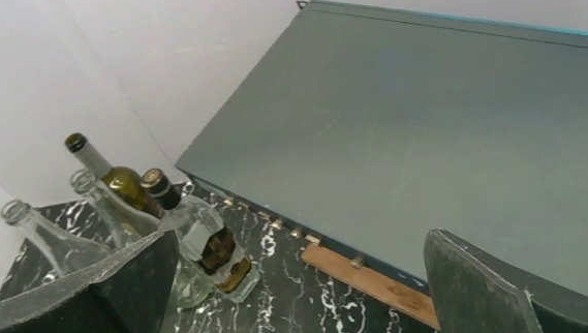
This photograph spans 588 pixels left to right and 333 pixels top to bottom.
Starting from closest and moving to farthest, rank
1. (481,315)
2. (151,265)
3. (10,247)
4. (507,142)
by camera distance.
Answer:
(481,315) < (151,265) < (507,142) < (10,247)

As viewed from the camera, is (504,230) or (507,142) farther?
(507,142)

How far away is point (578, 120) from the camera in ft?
1.196

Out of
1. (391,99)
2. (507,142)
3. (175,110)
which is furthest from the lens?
(175,110)

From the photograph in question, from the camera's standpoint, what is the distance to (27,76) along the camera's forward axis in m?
0.765

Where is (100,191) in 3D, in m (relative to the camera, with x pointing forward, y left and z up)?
(0.562, 0.240, -0.032)

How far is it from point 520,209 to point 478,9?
1.300 feet

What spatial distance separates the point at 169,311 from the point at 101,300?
0.698m

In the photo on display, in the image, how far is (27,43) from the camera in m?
0.721

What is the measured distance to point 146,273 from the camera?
12.1 centimetres

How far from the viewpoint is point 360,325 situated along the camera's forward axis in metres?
0.631

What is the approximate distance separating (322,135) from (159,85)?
1.367ft

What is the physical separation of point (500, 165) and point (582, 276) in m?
0.106

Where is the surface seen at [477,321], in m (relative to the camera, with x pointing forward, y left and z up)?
(0.102, -0.043, -0.036)

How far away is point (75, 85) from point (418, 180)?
0.634 m

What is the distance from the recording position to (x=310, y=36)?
55.3 centimetres

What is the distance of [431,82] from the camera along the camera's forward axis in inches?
17.49

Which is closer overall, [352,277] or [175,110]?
[352,277]

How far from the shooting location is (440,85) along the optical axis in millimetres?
438

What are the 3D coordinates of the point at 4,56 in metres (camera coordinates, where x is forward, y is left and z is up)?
(0.740, 0.470, 0.179)

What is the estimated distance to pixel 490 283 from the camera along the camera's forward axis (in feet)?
0.311

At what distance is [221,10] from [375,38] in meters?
0.261
